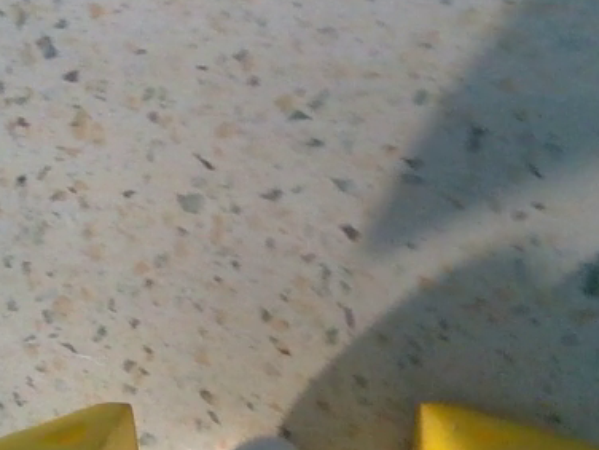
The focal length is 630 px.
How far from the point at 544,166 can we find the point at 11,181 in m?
0.092

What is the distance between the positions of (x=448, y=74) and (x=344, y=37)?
0.017 metres

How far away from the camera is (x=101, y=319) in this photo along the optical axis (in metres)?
0.111

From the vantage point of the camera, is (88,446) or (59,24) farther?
(59,24)

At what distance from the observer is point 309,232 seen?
0.099 meters

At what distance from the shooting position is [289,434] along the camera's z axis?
103 mm

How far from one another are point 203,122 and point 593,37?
59mm

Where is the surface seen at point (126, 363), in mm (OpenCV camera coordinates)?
(-31, 25, 111)

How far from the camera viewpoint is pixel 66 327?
0.373ft

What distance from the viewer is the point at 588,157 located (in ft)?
0.286

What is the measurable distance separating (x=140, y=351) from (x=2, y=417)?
3.5cm

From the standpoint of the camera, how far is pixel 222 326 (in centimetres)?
10.5

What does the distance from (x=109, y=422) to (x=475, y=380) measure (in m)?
0.052

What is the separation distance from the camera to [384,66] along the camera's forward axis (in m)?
0.094

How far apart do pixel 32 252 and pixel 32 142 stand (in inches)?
0.81

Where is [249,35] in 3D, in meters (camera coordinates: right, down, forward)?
(-0.008, -0.030, 0.099)

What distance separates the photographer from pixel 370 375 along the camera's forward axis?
0.323 feet

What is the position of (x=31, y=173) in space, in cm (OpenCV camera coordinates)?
(-5.0, -1.0, 11.3)

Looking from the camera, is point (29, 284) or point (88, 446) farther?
point (29, 284)

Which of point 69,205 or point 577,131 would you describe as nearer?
point 577,131

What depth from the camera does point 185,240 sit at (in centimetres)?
10.6
